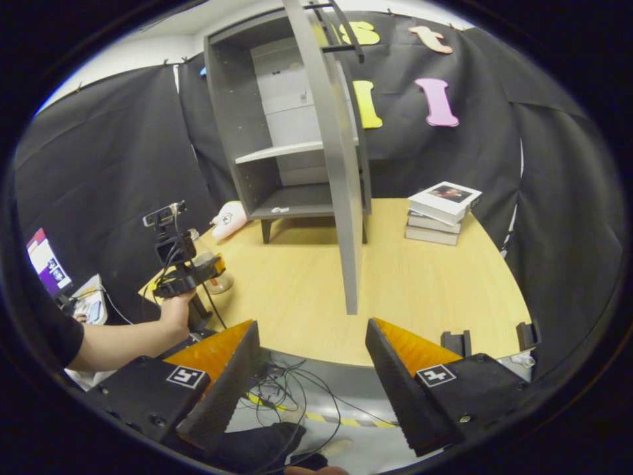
How far away does point (x=339, y=323) sit from the point where this was shot, in inches?
15

how far is it point (x=339, y=323) to point (x=401, y=351)
[inches]
12

please estimate depth for point (x=401, y=351)
[inches]
4

Find the distance between point (x=165, y=198) and the camera. [inches]
33

what depth is point (x=401, y=346) at
[inches]
4

Estimate the camera's range to point (x=233, y=254). [inches]
25

